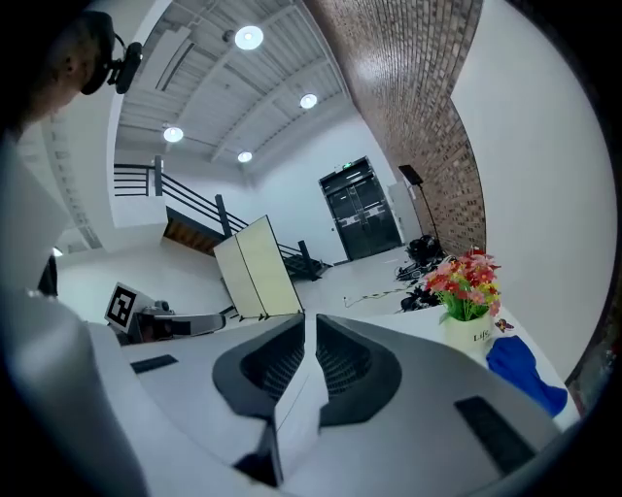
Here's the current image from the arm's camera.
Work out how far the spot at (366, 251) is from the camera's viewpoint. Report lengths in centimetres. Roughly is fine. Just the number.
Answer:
497
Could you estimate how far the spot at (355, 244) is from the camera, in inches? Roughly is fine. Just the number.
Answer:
201
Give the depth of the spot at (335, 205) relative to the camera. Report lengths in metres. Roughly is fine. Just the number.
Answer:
5.19
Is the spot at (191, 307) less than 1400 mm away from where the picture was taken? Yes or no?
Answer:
no
